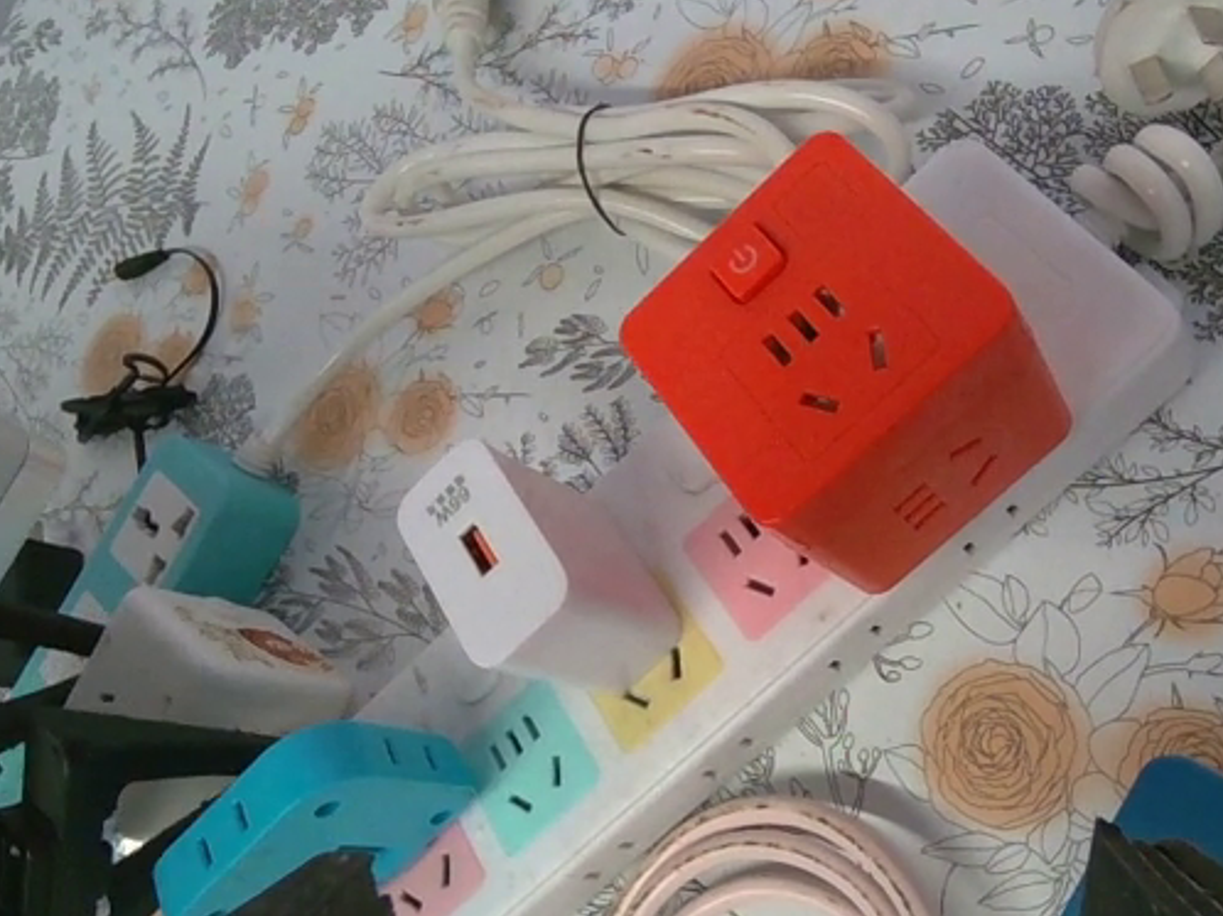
Would a person facing the camera see the red cube adapter seen at <846, 389> to the right of the white USB charger?
=> no
In image coordinates where x increases rightward, what sign, negative or positive, does the horizontal displacement from the red cube adapter seen at <846, 389> to the blue adapter seen at <318, 806> have?
=> negative
From the camera's view, a person staring at the blue adapter seen at <318, 806> hears 'look at the white USB charger'. Which way do they turn, left or right?
=> right
Moving your eyes downward from the top of the picture, which do you hit first: the red cube adapter seen at <846, 389> or the white USB charger?
=> the red cube adapter
